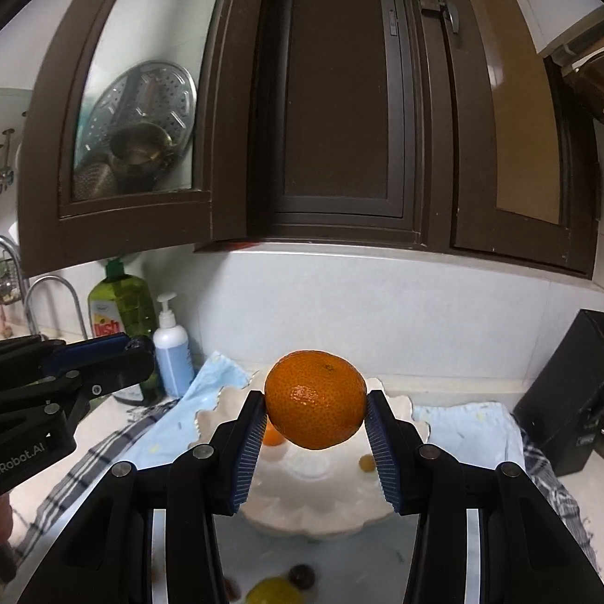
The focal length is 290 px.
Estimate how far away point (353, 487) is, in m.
0.298
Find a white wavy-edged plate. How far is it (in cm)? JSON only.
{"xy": [312, 494], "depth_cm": 29.0}
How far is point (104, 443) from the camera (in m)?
0.314
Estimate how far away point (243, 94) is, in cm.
32.8
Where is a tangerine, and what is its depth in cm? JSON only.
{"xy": [315, 393], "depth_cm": 10.7}
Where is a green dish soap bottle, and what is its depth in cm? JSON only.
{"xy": [121, 305], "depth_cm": 35.9}
